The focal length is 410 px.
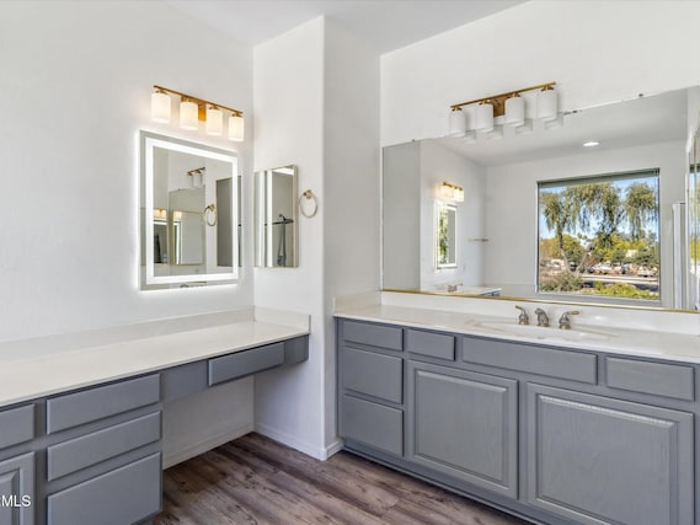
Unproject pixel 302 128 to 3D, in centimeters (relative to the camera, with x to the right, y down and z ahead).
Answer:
(-30, -84, 256)

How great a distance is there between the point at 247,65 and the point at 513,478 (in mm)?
2881

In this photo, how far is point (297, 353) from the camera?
2.48m

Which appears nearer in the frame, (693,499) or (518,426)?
(693,499)

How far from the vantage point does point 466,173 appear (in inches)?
103

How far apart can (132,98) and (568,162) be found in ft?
7.77

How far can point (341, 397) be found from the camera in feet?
8.46

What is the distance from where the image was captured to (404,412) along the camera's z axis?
90.7 inches

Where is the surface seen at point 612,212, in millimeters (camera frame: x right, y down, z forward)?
(1332, -257, 2140)

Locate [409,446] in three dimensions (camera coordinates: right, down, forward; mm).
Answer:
(324, 1021, 2284)

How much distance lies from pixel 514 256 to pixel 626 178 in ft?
2.18

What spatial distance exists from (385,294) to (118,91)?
2.02 m

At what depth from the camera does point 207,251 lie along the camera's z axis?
2538mm

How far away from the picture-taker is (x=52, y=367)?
5.58ft

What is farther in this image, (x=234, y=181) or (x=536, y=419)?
(x=234, y=181)

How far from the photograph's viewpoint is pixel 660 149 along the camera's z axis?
2016mm

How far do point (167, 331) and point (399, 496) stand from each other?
1.55 meters

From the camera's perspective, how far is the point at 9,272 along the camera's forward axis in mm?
1730

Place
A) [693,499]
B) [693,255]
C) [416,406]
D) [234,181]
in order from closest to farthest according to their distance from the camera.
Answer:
[693,499]
[693,255]
[416,406]
[234,181]

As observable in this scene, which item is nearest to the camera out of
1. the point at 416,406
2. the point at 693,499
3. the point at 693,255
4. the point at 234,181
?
the point at 693,499

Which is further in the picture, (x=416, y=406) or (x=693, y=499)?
(x=416, y=406)

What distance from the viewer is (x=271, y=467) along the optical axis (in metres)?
2.42

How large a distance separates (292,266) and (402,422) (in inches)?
44.6
